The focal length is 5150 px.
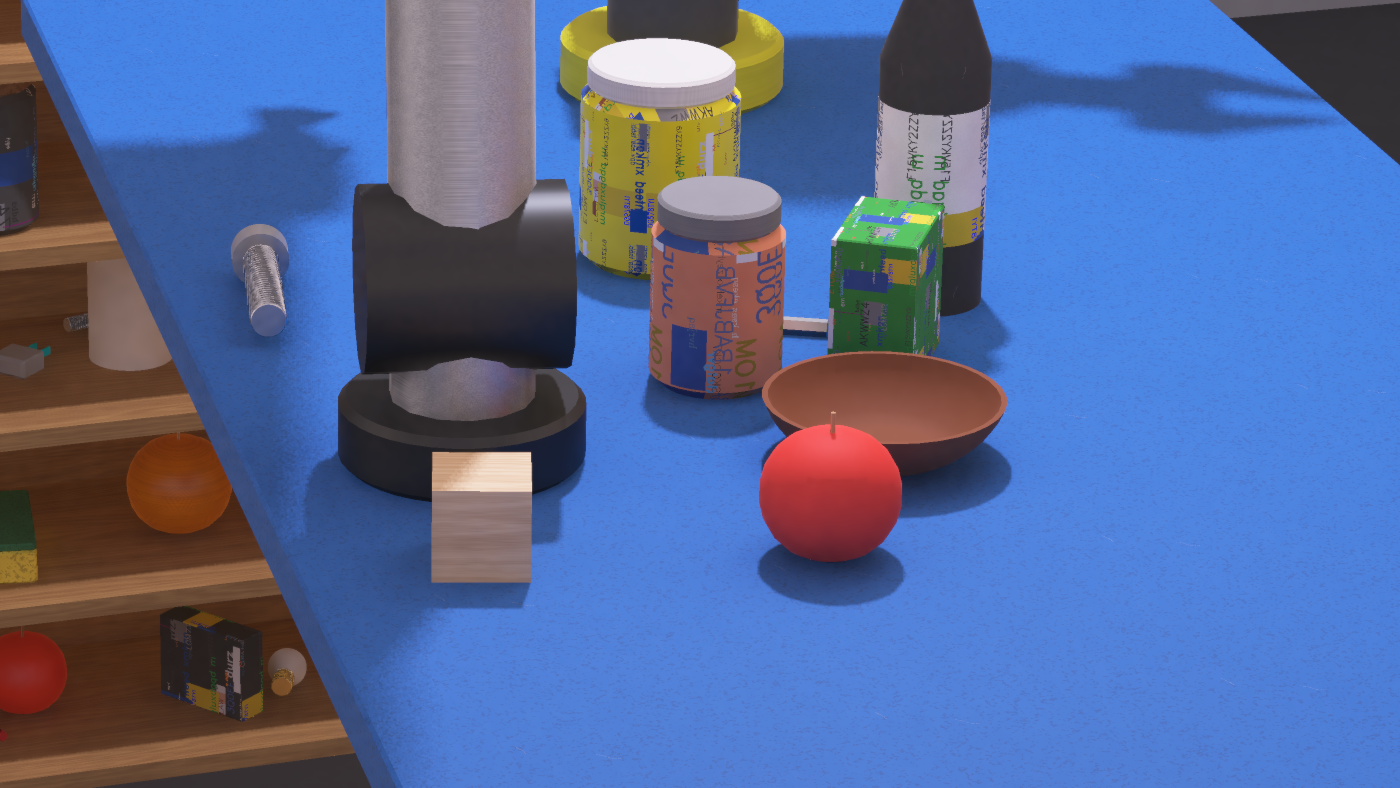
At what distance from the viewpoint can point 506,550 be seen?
2438mm

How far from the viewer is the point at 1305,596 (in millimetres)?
2451

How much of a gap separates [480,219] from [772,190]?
0.697 feet

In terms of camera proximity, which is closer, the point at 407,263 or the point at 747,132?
the point at 407,263

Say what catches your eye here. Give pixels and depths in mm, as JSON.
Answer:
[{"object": "jar", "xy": [649, 140], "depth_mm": 2785}]

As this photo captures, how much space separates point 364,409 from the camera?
254.8cm

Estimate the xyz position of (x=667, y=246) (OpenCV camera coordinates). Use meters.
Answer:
(-0.017, -0.076, 2.638)

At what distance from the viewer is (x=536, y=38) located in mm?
3209

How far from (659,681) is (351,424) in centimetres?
27.5

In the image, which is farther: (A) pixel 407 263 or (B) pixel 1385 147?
(B) pixel 1385 147

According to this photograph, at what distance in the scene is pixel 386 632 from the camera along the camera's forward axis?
7.839 feet

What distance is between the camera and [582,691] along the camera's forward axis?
233.5cm

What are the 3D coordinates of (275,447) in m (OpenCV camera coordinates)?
(-0.214, 0.027, 2.591)

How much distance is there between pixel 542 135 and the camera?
3.04 meters

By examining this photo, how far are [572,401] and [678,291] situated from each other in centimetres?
10.9

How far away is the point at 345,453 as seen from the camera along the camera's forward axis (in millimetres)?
2556

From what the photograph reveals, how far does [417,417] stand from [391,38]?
188 mm

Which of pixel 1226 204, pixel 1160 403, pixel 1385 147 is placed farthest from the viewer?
pixel 1385 147
